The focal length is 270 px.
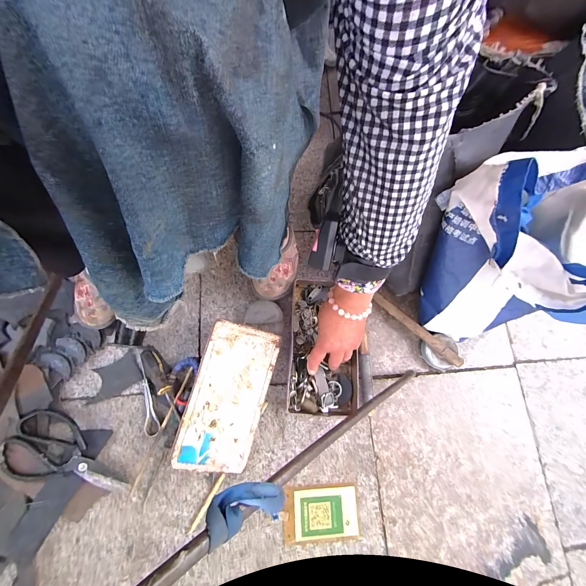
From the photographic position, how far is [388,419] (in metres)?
0.46

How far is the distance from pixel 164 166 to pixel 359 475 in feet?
1.64

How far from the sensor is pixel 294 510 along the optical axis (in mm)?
416

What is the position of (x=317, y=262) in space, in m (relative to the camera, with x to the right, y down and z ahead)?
(0.030, -0.038, 0.336)

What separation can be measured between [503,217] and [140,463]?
605mm

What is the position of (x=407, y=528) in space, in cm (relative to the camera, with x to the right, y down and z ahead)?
(17.9, 36.7, 41.4)

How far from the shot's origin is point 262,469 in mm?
432

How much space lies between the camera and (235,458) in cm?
41.9

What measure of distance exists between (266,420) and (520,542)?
1.425 feet

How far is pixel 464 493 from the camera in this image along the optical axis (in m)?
0.43

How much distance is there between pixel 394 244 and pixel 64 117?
0.839 feet

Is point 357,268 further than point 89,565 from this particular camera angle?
No

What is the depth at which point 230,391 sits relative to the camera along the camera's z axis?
0.42m

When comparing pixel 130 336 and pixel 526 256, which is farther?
pixel 130 336

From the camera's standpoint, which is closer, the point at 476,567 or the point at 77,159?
the point at 77,159

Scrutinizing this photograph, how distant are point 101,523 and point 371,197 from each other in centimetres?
58.8

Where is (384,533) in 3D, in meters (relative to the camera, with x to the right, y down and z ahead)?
(0.142, 0.374, 0.414)

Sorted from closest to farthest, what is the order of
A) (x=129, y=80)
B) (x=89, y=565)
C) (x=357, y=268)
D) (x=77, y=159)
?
(x=129, y=80) < (x=77, y=159) < (x=357, y=268) < (x=89, y=565)

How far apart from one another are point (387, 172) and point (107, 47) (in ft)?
0.61

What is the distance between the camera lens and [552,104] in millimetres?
353

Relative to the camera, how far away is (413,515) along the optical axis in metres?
0.42

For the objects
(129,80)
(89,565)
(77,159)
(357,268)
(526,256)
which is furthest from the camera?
(89,565)

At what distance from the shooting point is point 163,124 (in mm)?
121
